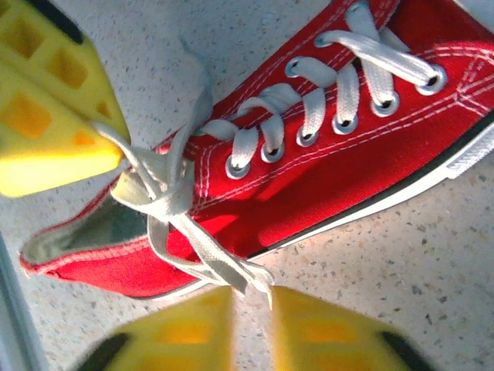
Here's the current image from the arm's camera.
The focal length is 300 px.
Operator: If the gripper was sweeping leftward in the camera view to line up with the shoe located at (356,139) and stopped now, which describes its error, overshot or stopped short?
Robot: Overshot.
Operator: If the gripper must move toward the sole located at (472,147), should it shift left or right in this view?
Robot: Right.
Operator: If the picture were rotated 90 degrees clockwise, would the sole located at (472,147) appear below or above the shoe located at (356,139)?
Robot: Below.
